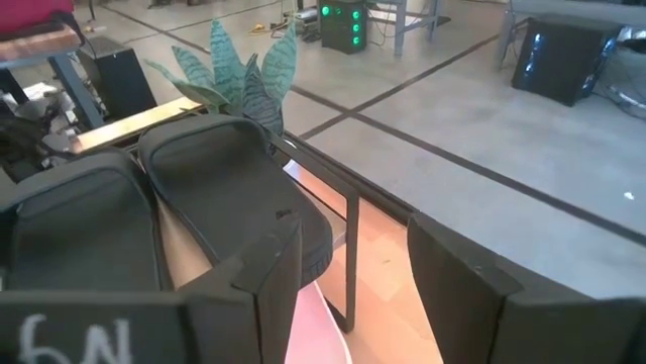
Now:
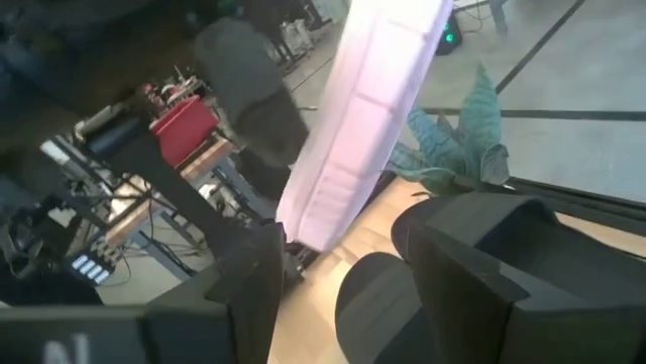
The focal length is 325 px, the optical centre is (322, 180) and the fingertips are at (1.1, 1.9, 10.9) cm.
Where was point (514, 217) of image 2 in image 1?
[223, 130]
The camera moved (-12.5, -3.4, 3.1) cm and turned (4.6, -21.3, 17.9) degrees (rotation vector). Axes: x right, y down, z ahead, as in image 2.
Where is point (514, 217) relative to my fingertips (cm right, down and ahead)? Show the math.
Match in image 1: (223, 130)
Lens distortion: small
Without the rotation = (223, 130) rotated by (-4.6, 21.3, -17.9) degrees = (339, 171)
Disparity in x = 339 - 514 = -175 px
Pixels from centre = 339 - 322 = 17 px
Depth = (focal length · move right - pixels from centre · move ahead) / disparity = (325 · (-12.5) - 17 · 3.1) / (-175) = (-4062.5 - 52.7) / (-175) = -4115.2 / (-175) = 23.5 cm
Right of the camera = (x - centre x) · depth / focal length = (514 - 322) · 23.5 / 325 = 13.9 cm
Down from the camera = (y - centre y) · depth / focal length = (217 - 180) · 23.5 / 325 = 2.7 cm
From the fingertips = (right, down, depth) - fingertips = (13.9, 2.7, 23.5) - (1.1, 1.9, 10.9) = (12.8, 0.8, 12.6) cm
Between the fingers? no
